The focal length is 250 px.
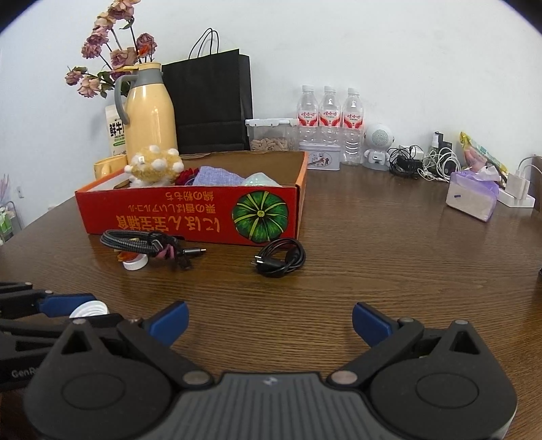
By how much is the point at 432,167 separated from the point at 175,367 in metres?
0.766

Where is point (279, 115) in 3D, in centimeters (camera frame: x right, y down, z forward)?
(2.3, -38.1, 67.7)

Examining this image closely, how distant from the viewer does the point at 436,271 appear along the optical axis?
0.763 feet

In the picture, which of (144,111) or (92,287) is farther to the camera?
(144,111)

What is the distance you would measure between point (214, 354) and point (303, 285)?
102 mm

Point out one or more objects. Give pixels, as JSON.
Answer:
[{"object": "black cable", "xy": [279, 258]}]

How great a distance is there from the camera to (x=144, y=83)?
18.22 inches

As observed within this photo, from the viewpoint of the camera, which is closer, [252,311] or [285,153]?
[252,311]

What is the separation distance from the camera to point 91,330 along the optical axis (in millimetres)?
68

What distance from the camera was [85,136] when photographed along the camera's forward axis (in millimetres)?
782

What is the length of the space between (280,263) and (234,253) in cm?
6.5

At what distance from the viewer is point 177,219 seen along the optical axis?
0.279m

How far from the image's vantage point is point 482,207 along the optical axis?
1.112 ft

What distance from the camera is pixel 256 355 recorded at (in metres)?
0.160

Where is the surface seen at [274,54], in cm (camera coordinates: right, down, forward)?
(1.0, -55.2, 58.2)

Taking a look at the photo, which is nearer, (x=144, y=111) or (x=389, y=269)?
(x=389, y=269)

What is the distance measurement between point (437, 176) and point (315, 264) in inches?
22.99

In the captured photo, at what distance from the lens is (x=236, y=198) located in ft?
0.828
